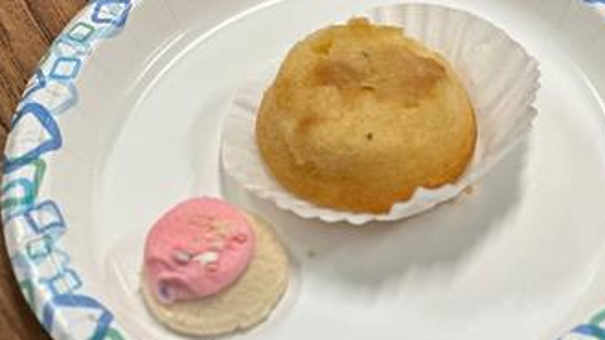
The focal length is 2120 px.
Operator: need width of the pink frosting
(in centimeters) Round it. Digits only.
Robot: 3
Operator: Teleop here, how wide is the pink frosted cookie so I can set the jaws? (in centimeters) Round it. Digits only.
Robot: 4
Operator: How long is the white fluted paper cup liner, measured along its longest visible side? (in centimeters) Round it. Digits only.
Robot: 10
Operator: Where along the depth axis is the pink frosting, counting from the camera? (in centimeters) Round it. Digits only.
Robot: 62
